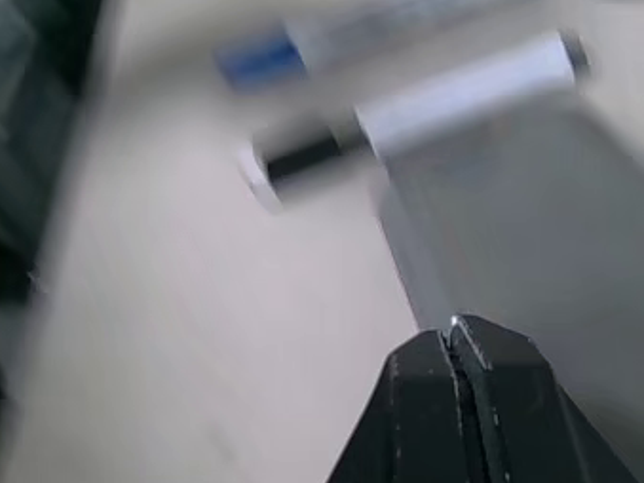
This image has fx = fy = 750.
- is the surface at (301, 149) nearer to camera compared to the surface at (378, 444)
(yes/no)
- no
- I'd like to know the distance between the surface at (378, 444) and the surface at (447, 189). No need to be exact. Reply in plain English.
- Taking depth into account, the surface at (378, 444) and the surface at (447, 189) are 14 cm apart.
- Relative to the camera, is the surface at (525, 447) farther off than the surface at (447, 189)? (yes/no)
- no
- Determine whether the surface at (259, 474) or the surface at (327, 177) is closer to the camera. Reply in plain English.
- Looking at the surface at (259, 474) and the surface at (327, 177), what sits nearer the lens is the surface at (259, 474).
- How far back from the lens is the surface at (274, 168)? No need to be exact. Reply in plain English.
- From where the picture was taken, the surface at (274, 168) is about 26 cm away.
